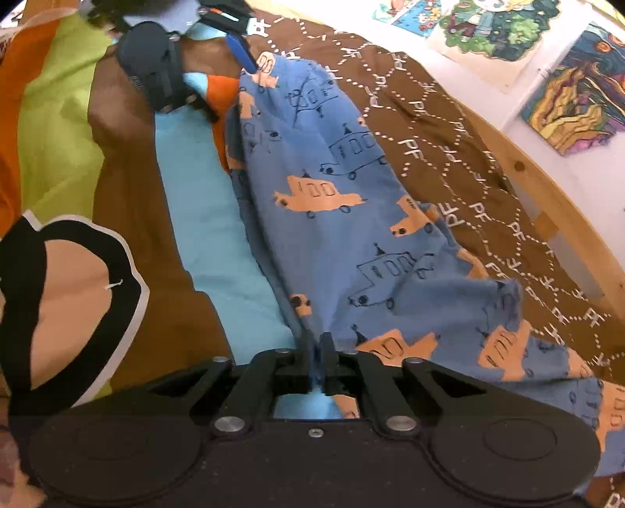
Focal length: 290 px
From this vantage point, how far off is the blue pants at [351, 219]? Estimated at 26.0 cm.
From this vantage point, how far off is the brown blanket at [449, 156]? Estimated at 38.5 cm.
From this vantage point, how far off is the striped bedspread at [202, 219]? Estimated at 20.1 cm.
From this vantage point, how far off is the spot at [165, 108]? Estimated at 21.2 cm.
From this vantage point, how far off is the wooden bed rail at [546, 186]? Estimated at 37.3 cm.
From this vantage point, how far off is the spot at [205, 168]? Estimated at 23.4 cm.
